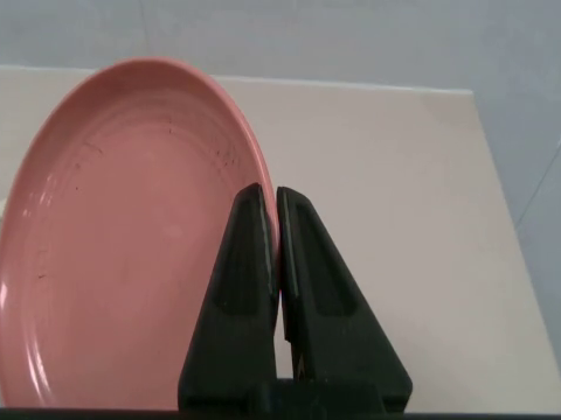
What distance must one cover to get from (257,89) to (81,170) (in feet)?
2.027

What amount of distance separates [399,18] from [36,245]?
657 millimetres

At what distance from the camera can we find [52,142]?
186 mm

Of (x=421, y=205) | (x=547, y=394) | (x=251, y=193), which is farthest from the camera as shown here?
(x=421, y=205)

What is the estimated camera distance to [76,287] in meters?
0.184

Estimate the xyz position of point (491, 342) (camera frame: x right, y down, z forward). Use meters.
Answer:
(0.191, 0.121, 0.369)

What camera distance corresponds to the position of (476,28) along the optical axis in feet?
2.093

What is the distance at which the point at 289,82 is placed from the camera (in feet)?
2.519

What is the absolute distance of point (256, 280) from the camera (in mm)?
97

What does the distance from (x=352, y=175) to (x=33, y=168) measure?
445 mm

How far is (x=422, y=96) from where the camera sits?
708 mm

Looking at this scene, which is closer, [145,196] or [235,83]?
[145,196]

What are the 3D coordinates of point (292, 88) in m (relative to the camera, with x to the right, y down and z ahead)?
(0.021, -0.243, 0.762)

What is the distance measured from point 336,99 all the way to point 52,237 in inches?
24.00

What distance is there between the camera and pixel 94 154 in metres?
0.188

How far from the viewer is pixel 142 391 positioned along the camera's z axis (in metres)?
0.152

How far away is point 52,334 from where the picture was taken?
0.182 metres

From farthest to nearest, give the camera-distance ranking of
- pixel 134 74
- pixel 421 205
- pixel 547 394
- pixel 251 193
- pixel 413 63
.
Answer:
1. pixel 413 63
2. pixel 421 205
3. pixel 547 394
4. pixel 134 74
5. pixel 251 193

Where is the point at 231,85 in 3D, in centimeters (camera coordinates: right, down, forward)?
(-10.1, -25.5, 77.1)

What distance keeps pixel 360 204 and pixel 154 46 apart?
570 mm

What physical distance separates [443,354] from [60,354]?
31.4cm

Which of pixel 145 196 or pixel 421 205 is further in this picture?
pixel 421 205

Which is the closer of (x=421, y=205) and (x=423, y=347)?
(x=423, y=347)
